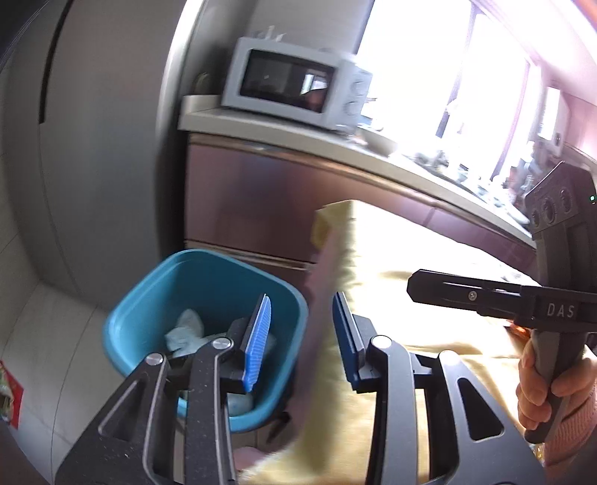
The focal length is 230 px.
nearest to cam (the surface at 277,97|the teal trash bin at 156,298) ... The teal trash bin at 156,298.
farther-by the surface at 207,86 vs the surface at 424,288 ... 0.40 m.
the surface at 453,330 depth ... 0.21 m.
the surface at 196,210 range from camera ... 0.59 m.
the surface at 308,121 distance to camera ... 0.65 m.
